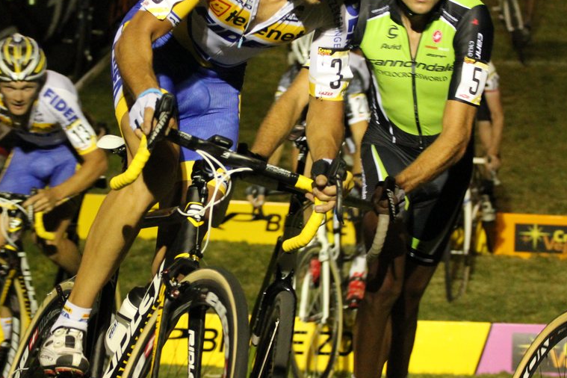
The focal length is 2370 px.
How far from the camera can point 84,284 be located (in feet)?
29.8

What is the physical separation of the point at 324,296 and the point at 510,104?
2035 cm

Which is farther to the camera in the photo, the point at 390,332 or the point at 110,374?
the point at 390,332

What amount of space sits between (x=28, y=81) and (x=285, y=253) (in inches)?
215

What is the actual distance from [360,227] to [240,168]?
41.2 feet

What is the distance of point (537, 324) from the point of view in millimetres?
16940

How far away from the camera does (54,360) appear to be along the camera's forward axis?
9.00m

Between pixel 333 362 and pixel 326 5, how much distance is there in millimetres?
6635

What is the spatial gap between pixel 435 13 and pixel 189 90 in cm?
137

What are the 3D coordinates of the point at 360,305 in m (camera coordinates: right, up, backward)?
(0.36, -0.55, -11.12)

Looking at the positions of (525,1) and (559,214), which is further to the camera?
(525,1)

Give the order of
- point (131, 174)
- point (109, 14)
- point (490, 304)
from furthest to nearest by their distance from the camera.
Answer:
1. point (109, 14)
2. point (490, 304)
3. point (131, 174)

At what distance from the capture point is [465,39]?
34.3 ft

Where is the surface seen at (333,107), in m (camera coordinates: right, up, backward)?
(0.20, 0.33, -9.59)

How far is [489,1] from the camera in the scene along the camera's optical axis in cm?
4655

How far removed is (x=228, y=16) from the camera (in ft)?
30.7

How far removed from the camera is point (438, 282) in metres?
22.6

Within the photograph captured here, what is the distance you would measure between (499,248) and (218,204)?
15.5 m

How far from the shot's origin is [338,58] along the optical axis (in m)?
9.62

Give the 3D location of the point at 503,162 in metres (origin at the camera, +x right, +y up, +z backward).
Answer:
(2.87, 0.34, -30.93)

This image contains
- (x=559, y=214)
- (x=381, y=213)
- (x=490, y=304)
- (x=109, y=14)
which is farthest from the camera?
(x=109, y=14)

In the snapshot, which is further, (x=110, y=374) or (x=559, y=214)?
(x=559, y=214)

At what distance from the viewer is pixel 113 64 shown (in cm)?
951
